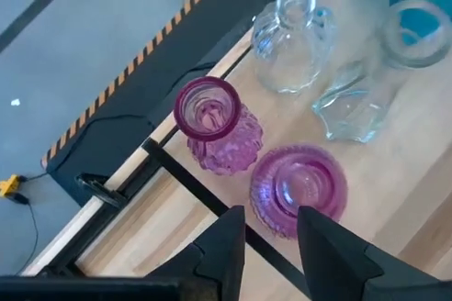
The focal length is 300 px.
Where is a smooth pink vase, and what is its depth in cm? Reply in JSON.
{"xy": [299, 187], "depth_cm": 14.9}
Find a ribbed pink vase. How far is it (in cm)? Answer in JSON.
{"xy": [208, 124], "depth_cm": 16.4}
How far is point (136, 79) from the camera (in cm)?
131.0
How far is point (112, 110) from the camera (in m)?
1.298
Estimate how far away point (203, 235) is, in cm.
7.9
